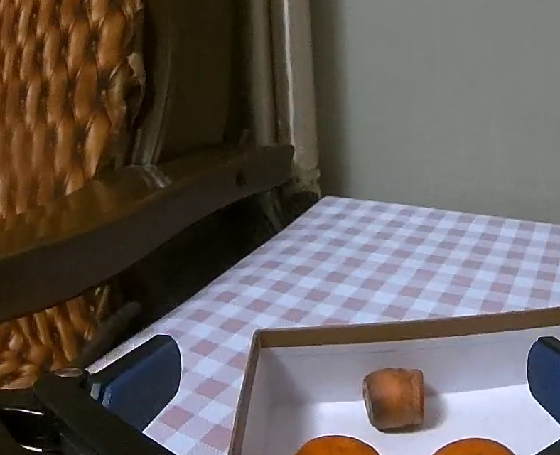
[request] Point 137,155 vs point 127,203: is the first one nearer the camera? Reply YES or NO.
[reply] NO
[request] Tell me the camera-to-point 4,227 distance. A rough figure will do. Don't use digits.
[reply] Thirty-four centimetres
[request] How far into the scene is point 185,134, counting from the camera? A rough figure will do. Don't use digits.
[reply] Fifty centimetres
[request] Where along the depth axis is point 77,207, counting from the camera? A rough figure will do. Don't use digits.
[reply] Thirty-nine centimetres
